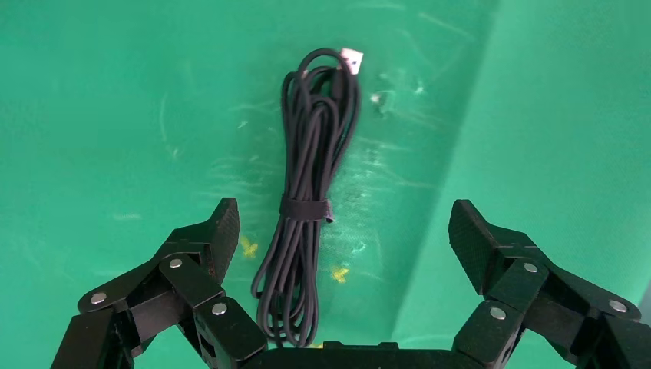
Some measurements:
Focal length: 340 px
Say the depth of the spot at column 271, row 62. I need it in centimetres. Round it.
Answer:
approximately 21 centimetres
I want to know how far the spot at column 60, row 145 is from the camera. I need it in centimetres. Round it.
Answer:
approximately 22 centimetres
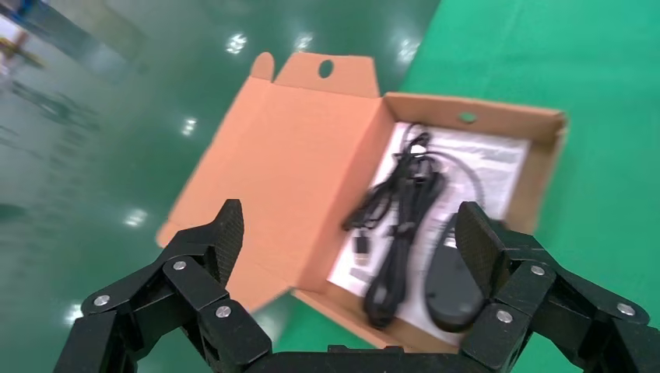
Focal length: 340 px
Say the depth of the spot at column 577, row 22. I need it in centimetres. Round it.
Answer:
approximately 33 centimetres
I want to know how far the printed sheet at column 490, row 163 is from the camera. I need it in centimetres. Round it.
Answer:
approximately 33 centimetres
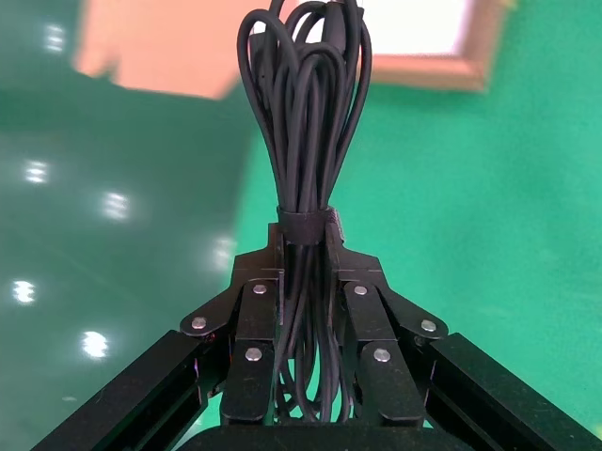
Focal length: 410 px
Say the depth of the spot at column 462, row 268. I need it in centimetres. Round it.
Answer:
approximately 31 centimetres
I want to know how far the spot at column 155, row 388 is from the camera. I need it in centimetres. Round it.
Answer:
approximately 9 centimetres
